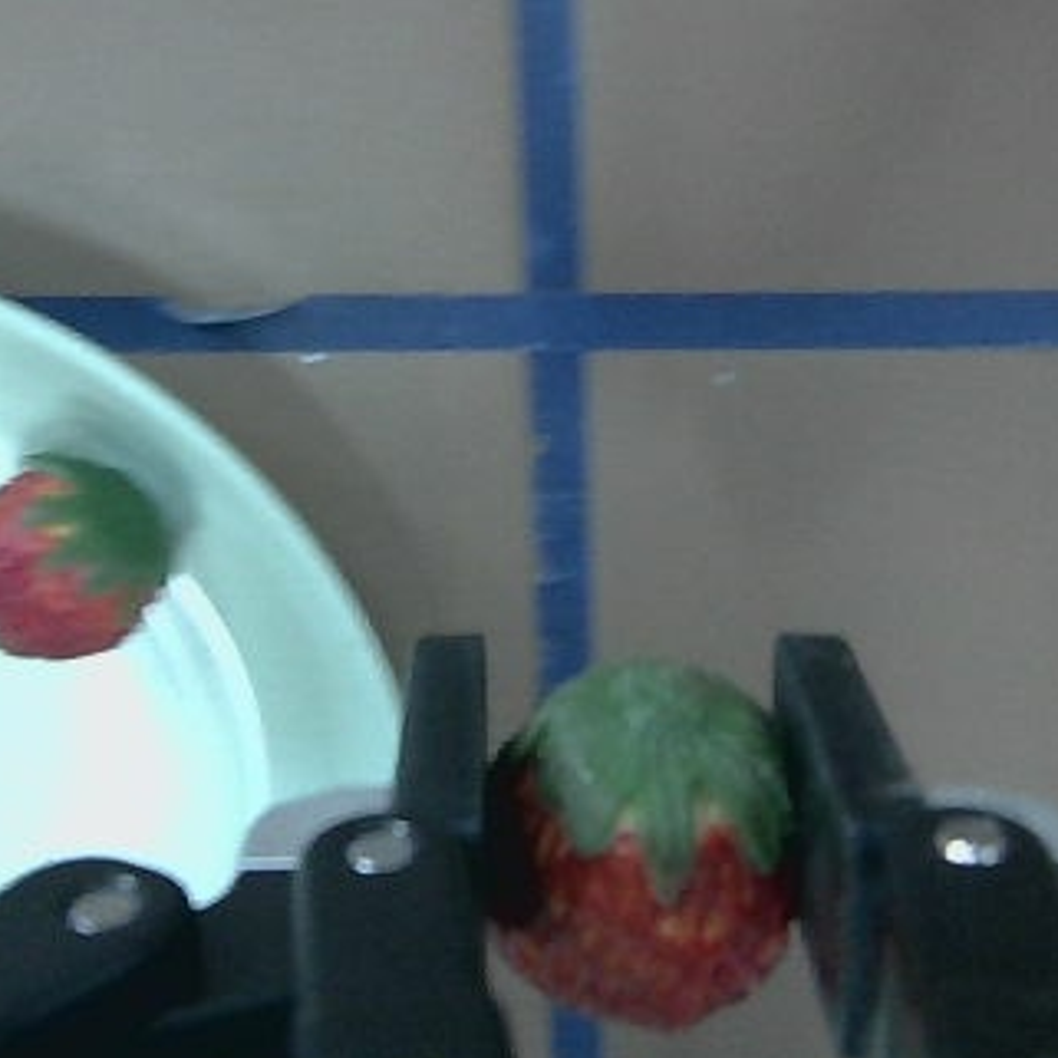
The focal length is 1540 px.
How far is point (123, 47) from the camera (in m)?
0.242
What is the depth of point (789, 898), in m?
0.136
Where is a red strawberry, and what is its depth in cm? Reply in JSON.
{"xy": [641, 792], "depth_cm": 13.1}
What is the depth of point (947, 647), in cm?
26.6
